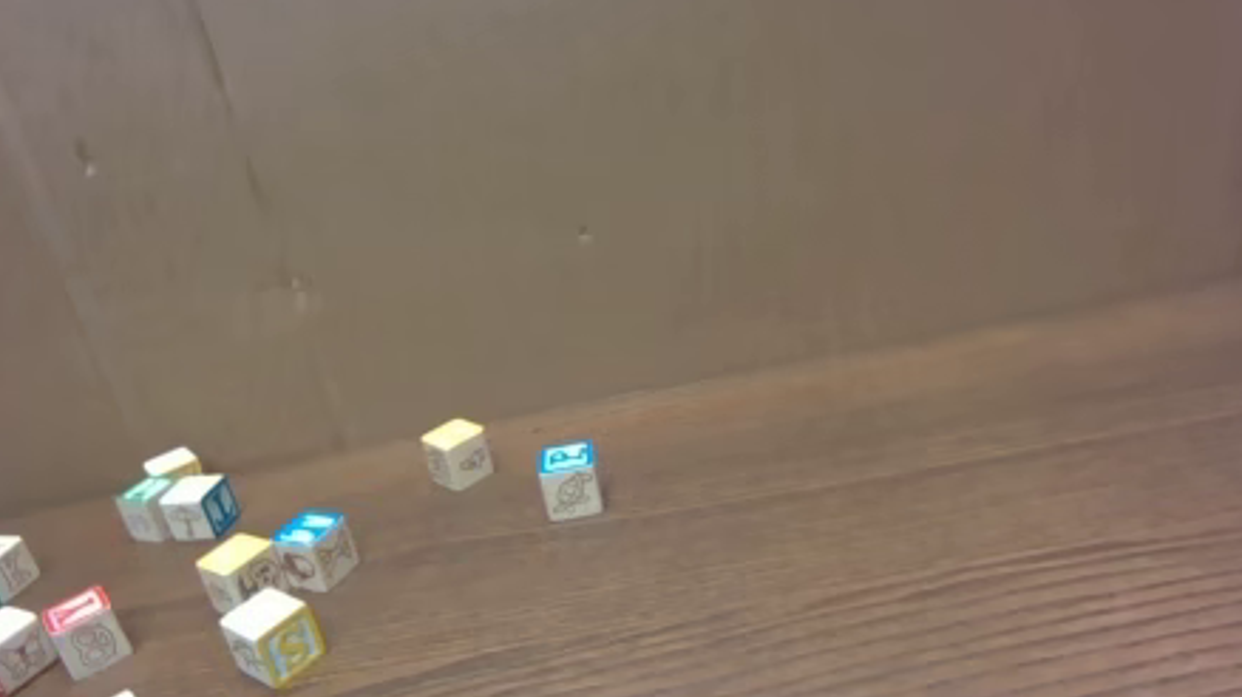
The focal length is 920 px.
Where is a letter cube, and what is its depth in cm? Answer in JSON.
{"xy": [83, 621], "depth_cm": 45.1}
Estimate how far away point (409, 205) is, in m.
0.574
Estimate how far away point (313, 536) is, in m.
0.475
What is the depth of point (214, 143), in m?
0.557
